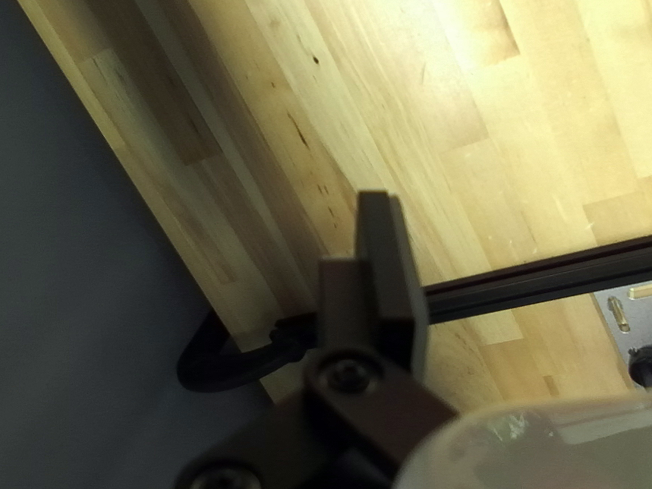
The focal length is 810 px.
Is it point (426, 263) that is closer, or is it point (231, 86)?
point (231, 86)

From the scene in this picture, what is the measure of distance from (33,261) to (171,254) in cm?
13.5

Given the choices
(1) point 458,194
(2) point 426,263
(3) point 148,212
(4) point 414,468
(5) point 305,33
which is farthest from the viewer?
(3) point 148,212

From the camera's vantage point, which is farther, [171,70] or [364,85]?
[171,70]

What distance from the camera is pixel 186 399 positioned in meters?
0.640

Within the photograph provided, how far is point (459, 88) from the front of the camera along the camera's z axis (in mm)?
488

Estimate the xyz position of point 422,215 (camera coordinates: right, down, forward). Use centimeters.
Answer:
(6.4, -2.0, 54.5)

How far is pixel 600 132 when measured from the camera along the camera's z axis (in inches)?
18.83

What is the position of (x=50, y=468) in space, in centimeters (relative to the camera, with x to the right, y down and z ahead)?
(-18.0, 14.6, 52.4)

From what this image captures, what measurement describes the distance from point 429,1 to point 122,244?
0.979ft

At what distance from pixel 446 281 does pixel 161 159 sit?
222 millimetres

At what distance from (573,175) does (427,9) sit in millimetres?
135

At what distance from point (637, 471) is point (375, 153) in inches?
18.22

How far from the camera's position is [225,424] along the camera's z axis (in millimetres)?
671

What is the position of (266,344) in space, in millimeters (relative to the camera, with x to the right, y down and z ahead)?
(-46, 76, 615)

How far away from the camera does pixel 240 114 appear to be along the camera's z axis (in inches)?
21.31

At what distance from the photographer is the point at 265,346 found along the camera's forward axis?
65.7 cm

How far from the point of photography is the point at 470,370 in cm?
60.9

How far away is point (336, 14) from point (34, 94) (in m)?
0.233

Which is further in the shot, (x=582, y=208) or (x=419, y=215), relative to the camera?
(x=419, y=215)

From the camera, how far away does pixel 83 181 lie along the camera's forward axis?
1.946ft

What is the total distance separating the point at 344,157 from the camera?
53.7 centimetres

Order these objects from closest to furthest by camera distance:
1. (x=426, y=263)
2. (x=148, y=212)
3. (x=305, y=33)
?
1. (x=305, y=33)
2. (x=426, y=263)
3. (x=148, y=212)
